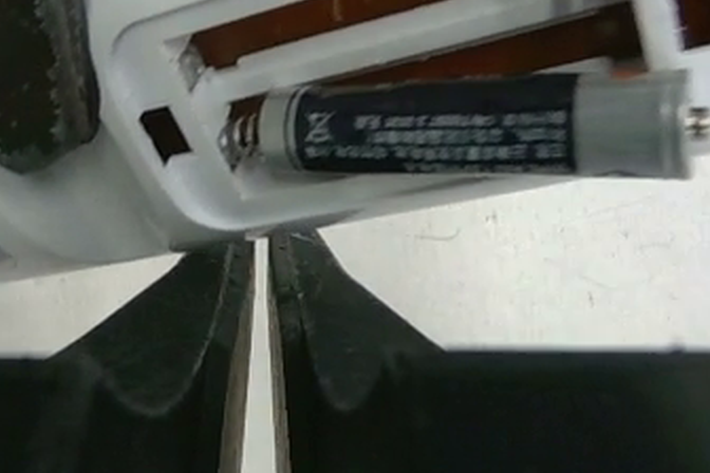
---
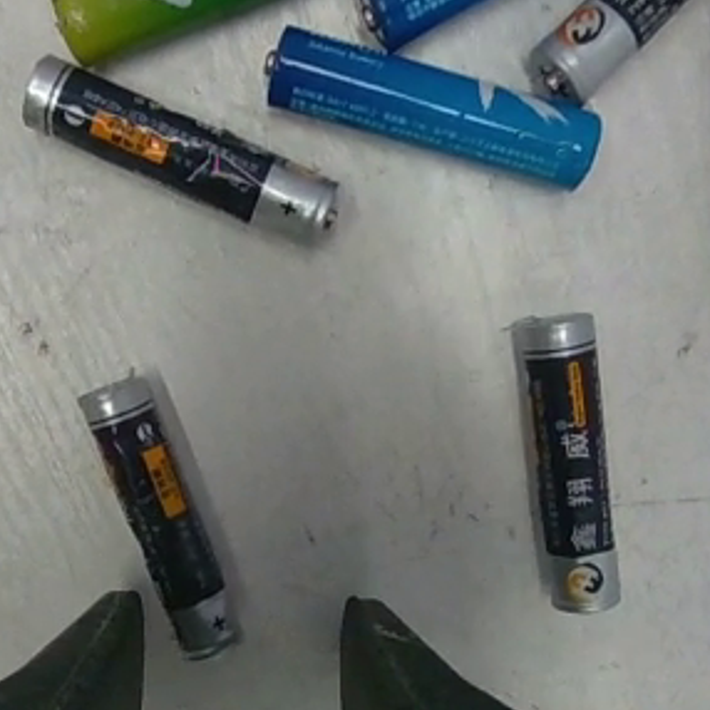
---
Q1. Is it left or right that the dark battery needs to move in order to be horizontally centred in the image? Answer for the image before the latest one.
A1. Left

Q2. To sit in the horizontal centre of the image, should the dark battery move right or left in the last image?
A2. Right

